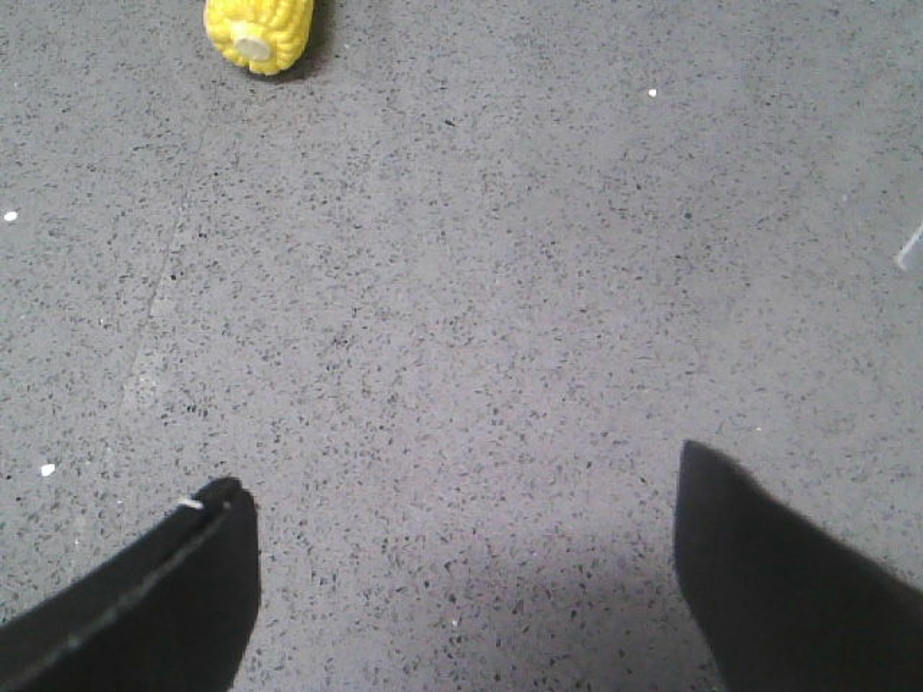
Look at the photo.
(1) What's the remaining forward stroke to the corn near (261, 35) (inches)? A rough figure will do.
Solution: 11 inches in the pointing direction.
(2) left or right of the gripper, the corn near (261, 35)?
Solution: Hmm, left.
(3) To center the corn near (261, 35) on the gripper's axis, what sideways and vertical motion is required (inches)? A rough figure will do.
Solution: The gripper should go 4 inches left and 3 inches up.
